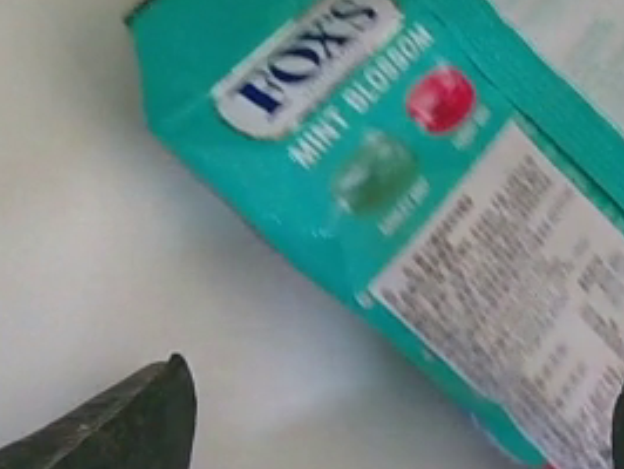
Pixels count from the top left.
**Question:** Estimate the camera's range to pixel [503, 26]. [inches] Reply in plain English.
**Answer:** The distance between the lens and pixel [503, 26] is 7.4 in.

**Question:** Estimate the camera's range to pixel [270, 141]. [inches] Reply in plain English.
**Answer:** By my estimate, pixel [270, 141] is 6.4 in from the camera.

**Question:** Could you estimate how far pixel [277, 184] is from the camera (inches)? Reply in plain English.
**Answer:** The camera's distance to pixel [277, 184] comes out to 6.3 in.

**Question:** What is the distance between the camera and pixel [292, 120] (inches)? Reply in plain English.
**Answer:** Looking through the camera, pixel [292, 120] is about 6.4 in away.

